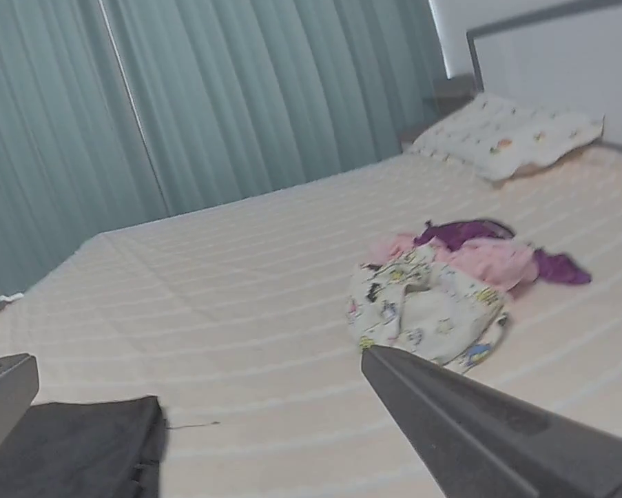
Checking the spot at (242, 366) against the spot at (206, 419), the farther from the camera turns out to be the spot at (242, 366).
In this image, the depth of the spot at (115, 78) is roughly 60.8 inches.
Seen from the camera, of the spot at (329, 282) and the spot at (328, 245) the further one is the spot at (328, 245).
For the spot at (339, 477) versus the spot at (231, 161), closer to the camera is the spot at (339, 477).
